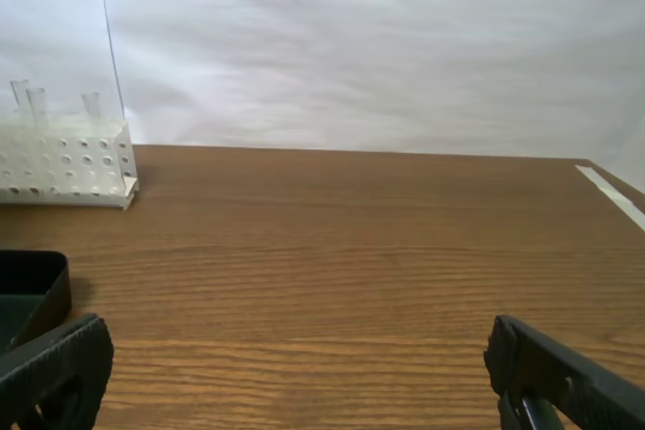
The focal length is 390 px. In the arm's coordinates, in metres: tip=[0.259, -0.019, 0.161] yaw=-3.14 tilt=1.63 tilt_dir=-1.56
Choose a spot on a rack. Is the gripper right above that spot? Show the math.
Rack: pixel (38, 161)
Going straight down, the gripper lands: below the picture
Error right in the picture ≈ -0.295 m
Error up in the picture ≈ 0.294 m
Picture right, in the arm's axes = (cos(yaw), sin(yaw)) = (cos(-3.14), sin(-3.14)) = (-1.000, -0.002)
Picture up, in the arm's axes = (-sin(yaw), cos(yaw)) = (0.002, -1.000)
Move = error right · picture right + error up · picture up = -0.295 · (-1.000, -0.002) + 0.294 · (0.002, -1.000) = (0.296, -0.293) m
New position = tip + move = (0.259, -0.019) + (0.296, -0.293) = (0.555, -0.312) m
Length of the move = √(0.296² + (-0.293)²) = 0.416 m
Lined up (within 0.02 m)? 0.416 ≥ 0.02, so no
